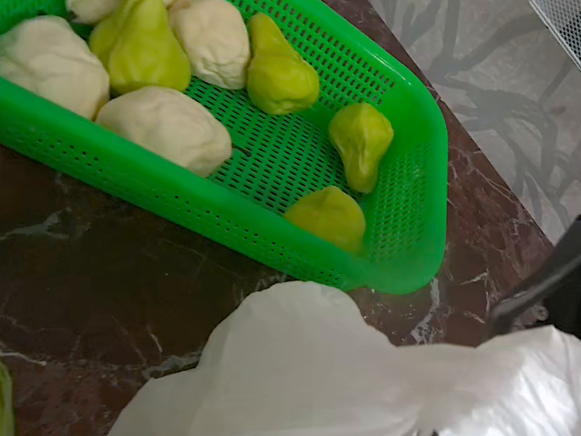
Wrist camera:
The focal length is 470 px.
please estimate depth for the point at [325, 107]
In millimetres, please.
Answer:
534
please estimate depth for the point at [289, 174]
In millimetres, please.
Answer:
479
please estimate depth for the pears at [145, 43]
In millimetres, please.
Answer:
395
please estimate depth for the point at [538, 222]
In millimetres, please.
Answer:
736
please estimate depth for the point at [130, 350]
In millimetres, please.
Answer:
356
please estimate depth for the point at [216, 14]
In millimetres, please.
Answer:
440
